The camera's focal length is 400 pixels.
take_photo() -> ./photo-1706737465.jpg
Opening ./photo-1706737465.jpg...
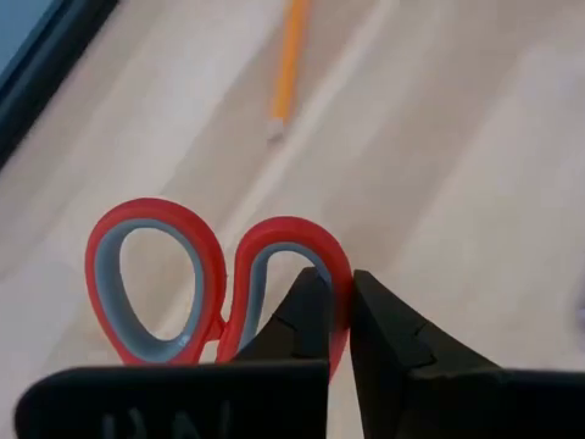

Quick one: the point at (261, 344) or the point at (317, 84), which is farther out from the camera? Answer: The point at (317, 84).
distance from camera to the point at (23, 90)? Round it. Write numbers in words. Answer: Twenty-five centimetres.
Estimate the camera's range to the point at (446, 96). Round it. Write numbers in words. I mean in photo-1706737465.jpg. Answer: Twenty-four centimetres.
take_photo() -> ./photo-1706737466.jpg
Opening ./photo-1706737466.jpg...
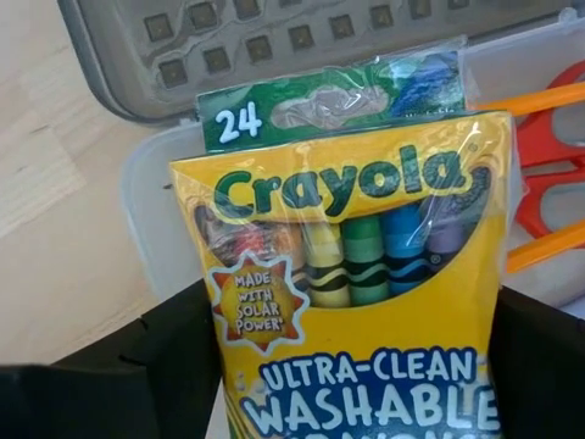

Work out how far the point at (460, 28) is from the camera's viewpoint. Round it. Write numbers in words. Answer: Sixteen centimetres.
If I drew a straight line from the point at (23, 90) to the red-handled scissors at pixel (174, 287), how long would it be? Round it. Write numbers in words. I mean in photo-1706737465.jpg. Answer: Sixteen centimetres.
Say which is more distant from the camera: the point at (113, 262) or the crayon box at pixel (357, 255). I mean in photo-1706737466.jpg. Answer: The point at (113, 262).
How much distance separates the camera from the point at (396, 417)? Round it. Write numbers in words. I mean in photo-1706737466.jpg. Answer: Eight centimetres.
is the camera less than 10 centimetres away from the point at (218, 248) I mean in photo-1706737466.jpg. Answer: Yes.
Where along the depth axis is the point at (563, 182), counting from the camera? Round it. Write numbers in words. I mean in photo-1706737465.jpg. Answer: Twenty-two centimetres.
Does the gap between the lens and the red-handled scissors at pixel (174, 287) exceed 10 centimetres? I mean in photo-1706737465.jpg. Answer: Yes.
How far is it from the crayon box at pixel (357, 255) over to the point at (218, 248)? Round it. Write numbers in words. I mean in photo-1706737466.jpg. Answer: Three centimetres.
